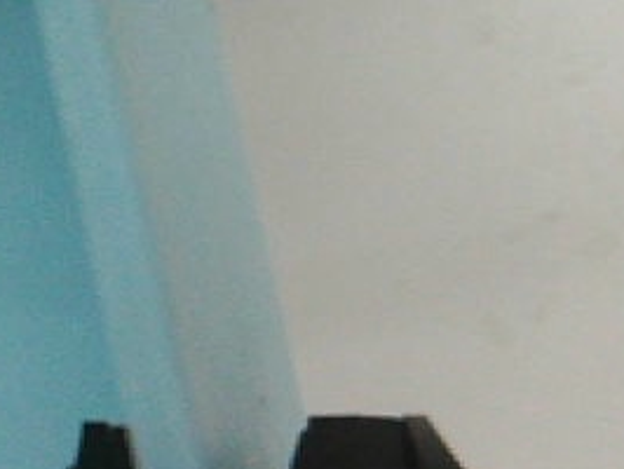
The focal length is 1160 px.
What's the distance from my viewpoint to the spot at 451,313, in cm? 39.4 cm
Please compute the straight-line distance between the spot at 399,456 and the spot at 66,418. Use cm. 11.1 cm
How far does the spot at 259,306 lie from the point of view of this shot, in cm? 23.5 cm
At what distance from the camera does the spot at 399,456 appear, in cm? 10.9 cm
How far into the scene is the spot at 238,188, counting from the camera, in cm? 27.6 cm
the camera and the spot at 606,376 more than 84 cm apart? no
